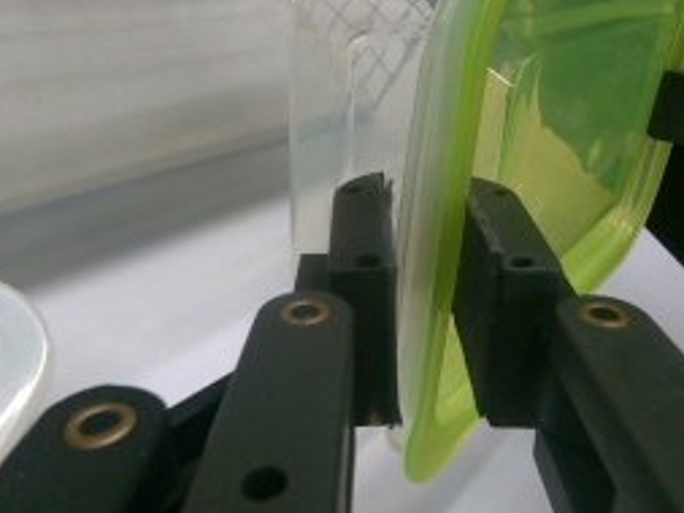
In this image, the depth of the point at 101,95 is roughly 32.9 centimetres.
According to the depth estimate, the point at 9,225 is 28.1 centimetres from the camera.
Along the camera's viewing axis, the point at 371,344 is 8.5 centimetres out.
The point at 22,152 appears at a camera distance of 28.9 centimetres.
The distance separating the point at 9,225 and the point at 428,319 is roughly 24.6 centimetres.
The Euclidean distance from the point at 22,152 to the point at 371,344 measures 26.5 centimetres.
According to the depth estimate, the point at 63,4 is 35.7 centimetres from the camera.
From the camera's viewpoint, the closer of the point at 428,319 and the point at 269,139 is the point at 428,319.
